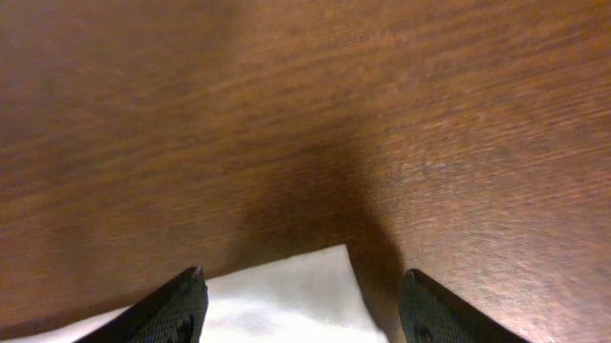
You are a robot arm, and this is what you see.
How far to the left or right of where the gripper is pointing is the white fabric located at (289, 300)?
0.4 cm to the left.
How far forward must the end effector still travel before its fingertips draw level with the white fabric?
0.8 cm.
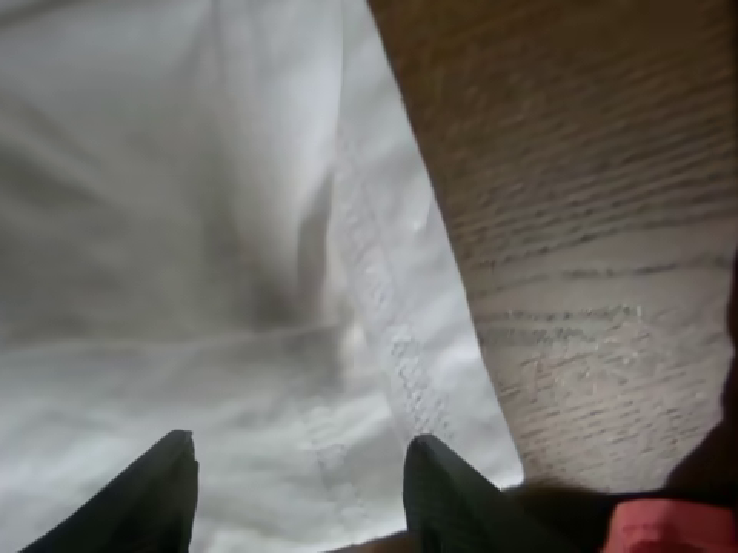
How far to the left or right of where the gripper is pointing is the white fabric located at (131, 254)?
3.8 cm to the left.
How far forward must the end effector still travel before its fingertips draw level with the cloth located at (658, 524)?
1.9 cm.
